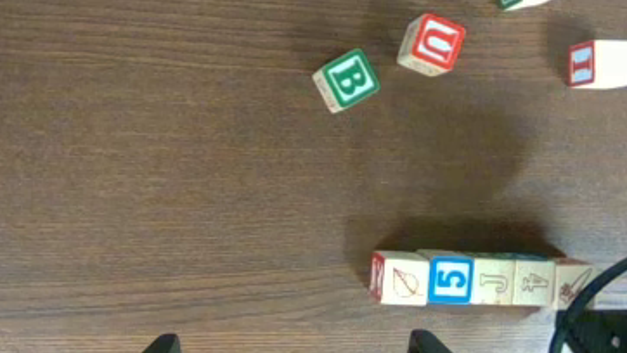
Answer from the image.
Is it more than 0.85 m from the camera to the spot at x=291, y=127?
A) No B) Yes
A
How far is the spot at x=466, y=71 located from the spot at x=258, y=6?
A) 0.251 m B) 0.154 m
B
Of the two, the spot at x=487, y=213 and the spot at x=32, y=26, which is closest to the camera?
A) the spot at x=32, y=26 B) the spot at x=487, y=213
A
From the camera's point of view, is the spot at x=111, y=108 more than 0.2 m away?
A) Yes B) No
A
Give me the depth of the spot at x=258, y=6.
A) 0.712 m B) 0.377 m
B
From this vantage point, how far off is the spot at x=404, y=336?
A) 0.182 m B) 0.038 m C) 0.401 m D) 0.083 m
C
